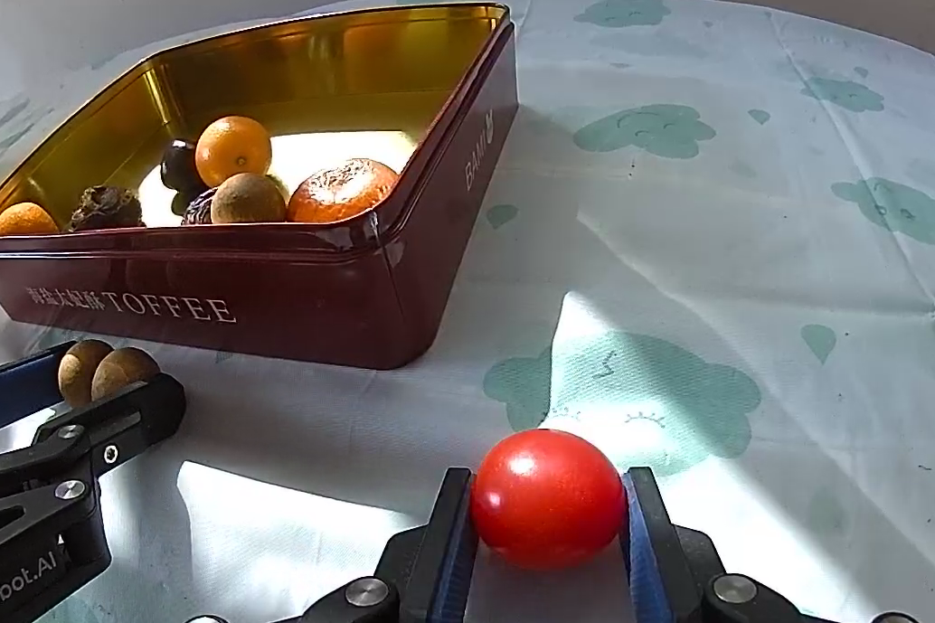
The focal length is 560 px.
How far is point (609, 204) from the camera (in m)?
0.20
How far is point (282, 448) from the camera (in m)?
0.14
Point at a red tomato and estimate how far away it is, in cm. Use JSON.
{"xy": [547, 499], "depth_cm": 10.1}
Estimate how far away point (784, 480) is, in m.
0.13
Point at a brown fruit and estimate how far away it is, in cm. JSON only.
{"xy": [245, 197], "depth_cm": 14.3}
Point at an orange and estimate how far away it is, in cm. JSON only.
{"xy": [235, 145], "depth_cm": 19.4}
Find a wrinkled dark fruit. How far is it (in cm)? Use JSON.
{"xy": [105, 205], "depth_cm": 18.3}
